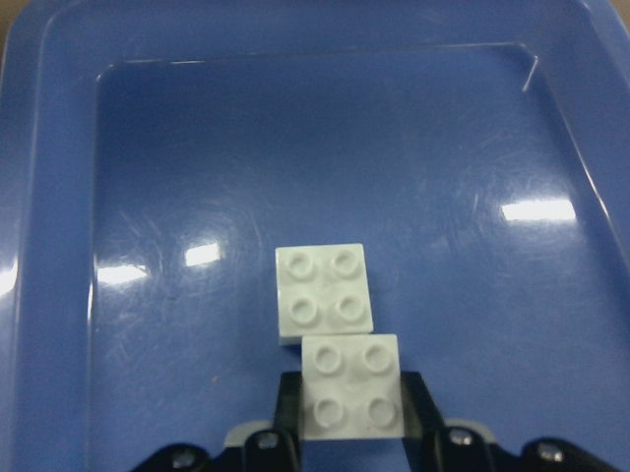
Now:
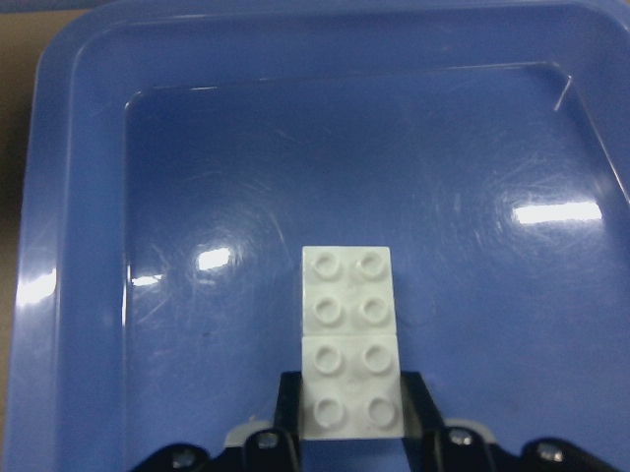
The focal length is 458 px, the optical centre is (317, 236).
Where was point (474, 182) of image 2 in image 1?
[441, 157]
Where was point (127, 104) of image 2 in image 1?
[98, 78]
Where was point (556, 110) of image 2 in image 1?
[524, 90]
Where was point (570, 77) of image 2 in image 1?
[537, 57]
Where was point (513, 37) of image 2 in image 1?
[481, 18]
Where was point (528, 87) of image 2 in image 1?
[496, 67]
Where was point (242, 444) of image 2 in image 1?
on the gripper
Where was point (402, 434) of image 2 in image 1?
on the gripper
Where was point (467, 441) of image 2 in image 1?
on the gripper
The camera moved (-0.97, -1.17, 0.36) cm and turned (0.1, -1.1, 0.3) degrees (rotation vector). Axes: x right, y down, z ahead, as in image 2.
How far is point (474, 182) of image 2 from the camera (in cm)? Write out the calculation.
In image 1: (441, 157)
Lens distortion: small
Corrected for the turn = (441, 157) rotated by (-0.1, 1.1, -0.3) degrees = (450, 157)
Disparity in y = 157 - 182 = -25 px
Pixels from centre = 157 - 236 = -79 px
Depth = (focal length × move down - pixels from centre × move ahead) / disparity = (458 × (-1.17) - (-79) × 0.36) / (-25) = (-535.86 - (-28.44)) / (-25) = -507.42 / (-25) = 20.3 cm
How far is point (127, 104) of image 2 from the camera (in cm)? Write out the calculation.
In image 1: (98, 78)
Lens distortion: small
Corrected for the turn = (98, 78) rotated by (-0.1, 1.1, -0.3) degrees = (108, 81)
Disparity in y = 81 - 104 = -23 px
Pixels from centre = 81 - 236 = -155 px
Depth = (focal length × move down - pixels from centre × move ahead) / disparity = (458 × (-1.17) - (-155) × 0.36) / (-23) = (-535.86 - (-55.8)) / (-23) = -480.06 / (-23) = 20.9 cm
